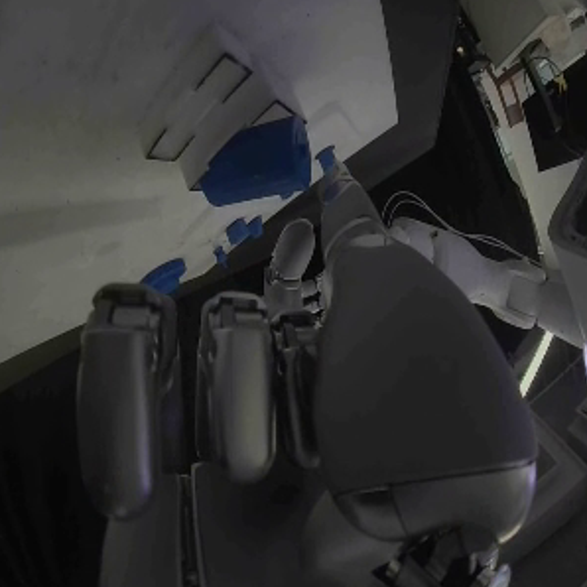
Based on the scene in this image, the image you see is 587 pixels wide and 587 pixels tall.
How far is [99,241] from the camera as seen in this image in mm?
138

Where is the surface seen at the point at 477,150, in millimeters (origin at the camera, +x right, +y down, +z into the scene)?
(1005, -632, 1144)

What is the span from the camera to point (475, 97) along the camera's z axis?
1.122 metres

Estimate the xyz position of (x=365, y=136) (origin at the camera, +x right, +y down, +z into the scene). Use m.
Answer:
(0.083, -0.149, 0.283)

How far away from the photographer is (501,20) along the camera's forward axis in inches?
26.42

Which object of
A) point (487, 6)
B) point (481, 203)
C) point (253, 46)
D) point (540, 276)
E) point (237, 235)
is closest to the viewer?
point (253, 46)

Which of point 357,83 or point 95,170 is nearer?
point 95,170

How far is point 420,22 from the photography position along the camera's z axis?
0.127 m

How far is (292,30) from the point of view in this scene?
9.8 cm

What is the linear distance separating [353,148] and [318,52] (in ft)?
0.625

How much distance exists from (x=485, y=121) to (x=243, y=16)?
1.689m

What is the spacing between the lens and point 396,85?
0.201 metres

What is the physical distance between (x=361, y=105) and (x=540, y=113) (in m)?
1.445

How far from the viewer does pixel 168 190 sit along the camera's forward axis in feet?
0.539

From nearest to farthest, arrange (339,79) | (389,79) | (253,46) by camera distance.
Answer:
(253,46) → (339,79) → (389,79)

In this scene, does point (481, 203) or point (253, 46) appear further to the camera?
point (481, 203)

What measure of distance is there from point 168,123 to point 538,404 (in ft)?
10.271

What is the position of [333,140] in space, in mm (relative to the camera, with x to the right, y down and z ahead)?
(38, -120, 240)

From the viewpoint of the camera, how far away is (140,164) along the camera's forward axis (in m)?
0.124

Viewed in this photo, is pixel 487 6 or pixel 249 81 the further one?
pixel 487 6

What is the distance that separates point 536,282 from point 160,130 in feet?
2.032

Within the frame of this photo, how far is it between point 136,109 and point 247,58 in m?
0.051

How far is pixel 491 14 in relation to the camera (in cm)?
69.9
